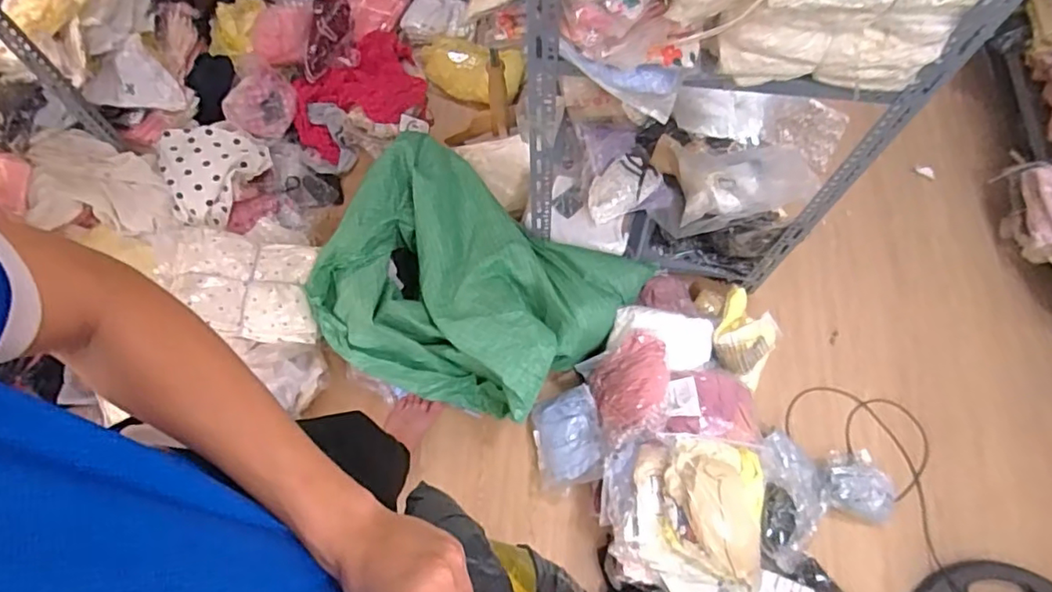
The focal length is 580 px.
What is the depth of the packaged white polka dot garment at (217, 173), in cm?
147.2
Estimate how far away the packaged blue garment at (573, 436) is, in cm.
132.4
